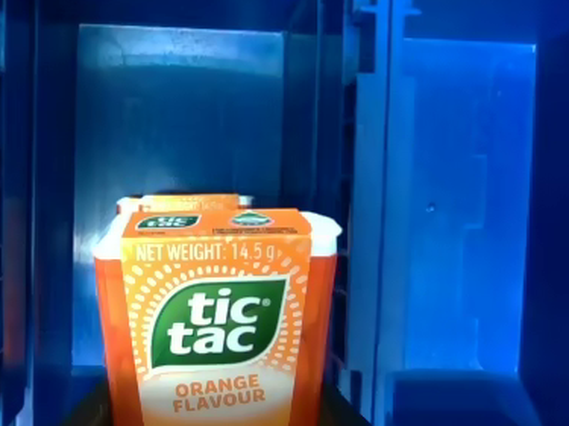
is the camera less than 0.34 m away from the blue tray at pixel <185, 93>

Yes

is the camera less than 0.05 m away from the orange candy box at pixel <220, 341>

No

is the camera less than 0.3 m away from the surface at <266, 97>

Yes

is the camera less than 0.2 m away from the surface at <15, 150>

Yes

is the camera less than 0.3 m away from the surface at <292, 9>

Yes

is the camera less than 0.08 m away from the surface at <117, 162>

No

